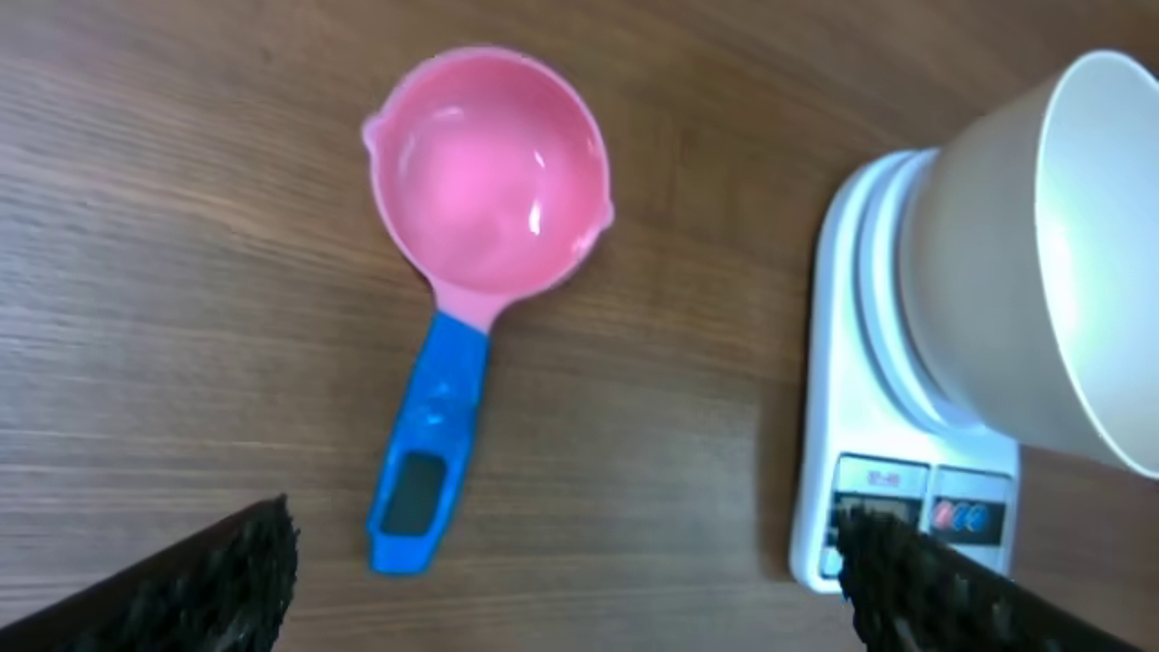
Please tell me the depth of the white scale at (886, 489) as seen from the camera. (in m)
0.269
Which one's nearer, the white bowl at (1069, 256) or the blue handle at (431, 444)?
blue handle
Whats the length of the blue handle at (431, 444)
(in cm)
7.9
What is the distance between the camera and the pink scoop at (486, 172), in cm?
20.4
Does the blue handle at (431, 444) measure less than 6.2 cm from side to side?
yep
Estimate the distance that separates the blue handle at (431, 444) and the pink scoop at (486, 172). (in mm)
94
